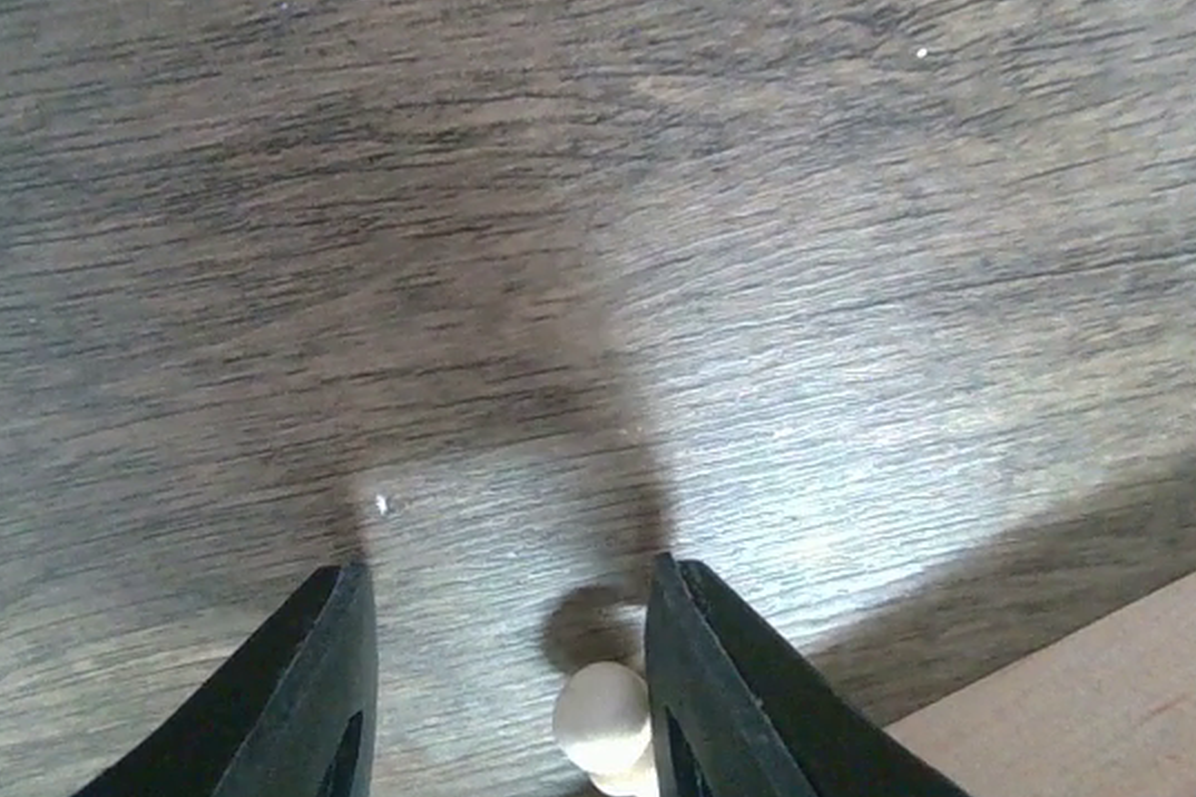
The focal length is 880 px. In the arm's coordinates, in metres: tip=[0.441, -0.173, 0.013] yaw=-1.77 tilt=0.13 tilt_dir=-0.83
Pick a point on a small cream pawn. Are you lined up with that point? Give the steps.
Small cream pawn: pixel (600, 711)
Going straight down, the gripper lands at: (511, 594)
Offset right in the picture ≈ 0.009 m
Offset up in the picture ≈ -0.010 m
Picture right, in the arm's axes = (cos(yaw), sin(yaw)) = (cos(-1.77), sin(-1.77)) = (-0.198, -0.980)
Picture up, in the arm's axes = (-sin(yaw), cos(yaw)) = (0.980, -0.198)
Move = offset right × picture right + offset up × picture up = 0.009 × (-0.198, -0.980) + (-0.010) × (0.980, -0.198) = (-0.012, -0.007) m
Goal = tip + move = (0.441, -0.173) + (-0.012, -0.007) = (0.429, -0.180) m
Length of the move = √((-0.012)² + (-0.007)²) = 0.014 m
Lined up (within 0.02 m)? 0.014 < 0.02, so yes
